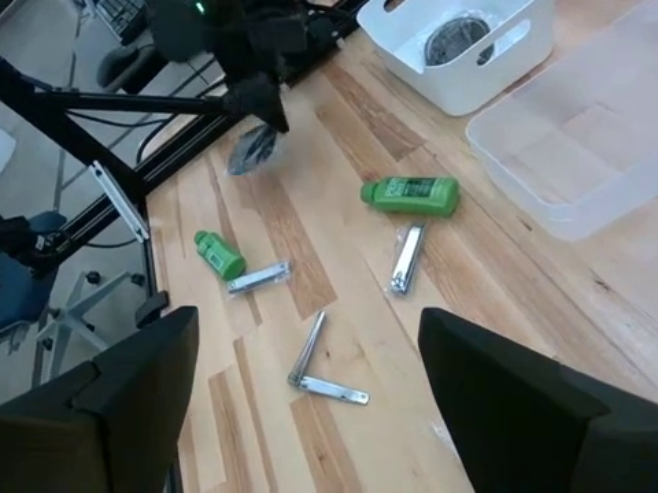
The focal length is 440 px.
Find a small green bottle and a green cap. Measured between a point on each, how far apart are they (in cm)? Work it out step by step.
Small green bottle: at (399, 193), depth ≈ 45.2 cm
Green cap: at (369, 186), depth ≈ 48.5 cm
Offset across the image ≈ 2.6 cm
Depth offset = 48.5 − 45.2 = 3.3 cm
Straight-line distance = √(offset across the image² + depth offset²) = √(2.6² + 3.3²) = 4.2 cm
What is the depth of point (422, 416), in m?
0.360
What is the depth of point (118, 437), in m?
0.065
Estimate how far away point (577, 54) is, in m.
0.414
